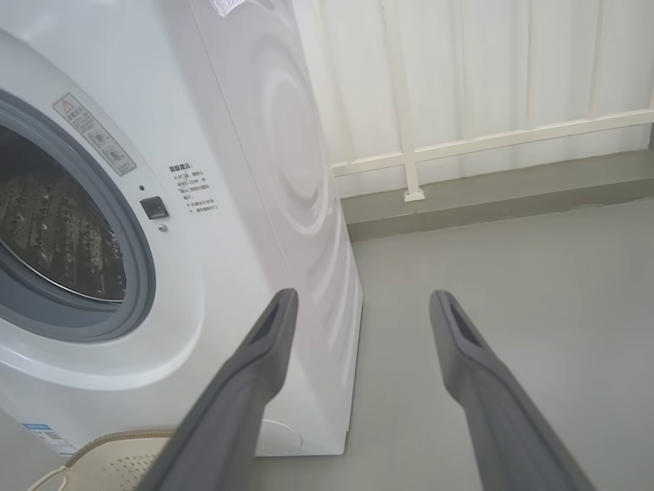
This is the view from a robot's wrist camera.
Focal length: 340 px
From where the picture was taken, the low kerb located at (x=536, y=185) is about 109 cm away.
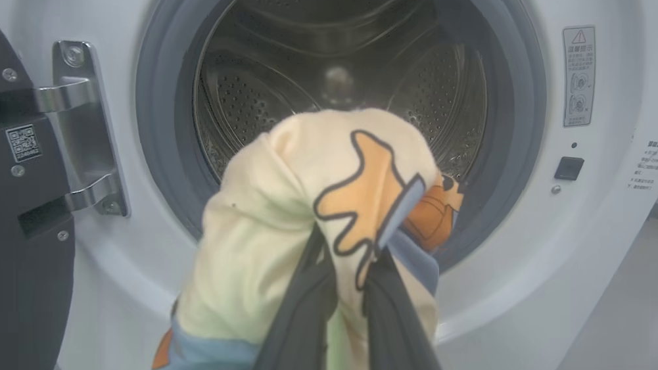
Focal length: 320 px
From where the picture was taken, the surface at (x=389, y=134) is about 9 cm away.
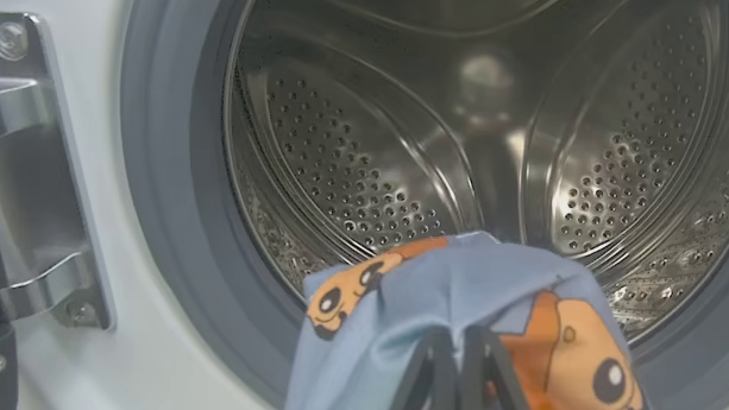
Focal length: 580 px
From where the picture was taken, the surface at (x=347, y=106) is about 61 cm away.
